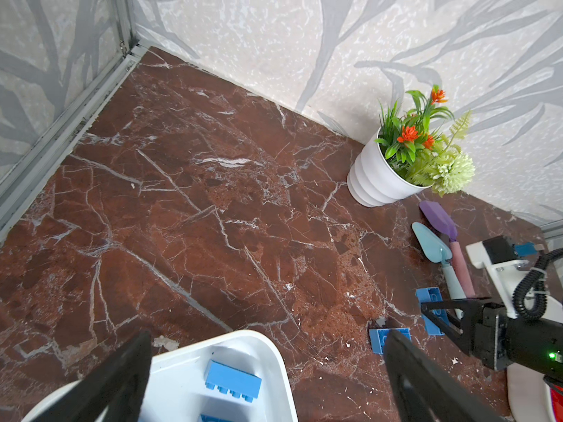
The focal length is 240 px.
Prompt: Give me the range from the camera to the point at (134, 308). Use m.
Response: Looks like 0.290 meters.

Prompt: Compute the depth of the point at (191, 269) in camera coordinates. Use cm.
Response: About 33.3 centimeters.

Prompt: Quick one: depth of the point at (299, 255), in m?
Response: 0.404 meters, roughly.

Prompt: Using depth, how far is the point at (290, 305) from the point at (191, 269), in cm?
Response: roughly 15.7 centimeters

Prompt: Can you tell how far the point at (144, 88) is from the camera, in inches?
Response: It's 16.5 inches away.

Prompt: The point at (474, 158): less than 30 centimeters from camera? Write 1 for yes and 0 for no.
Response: 0

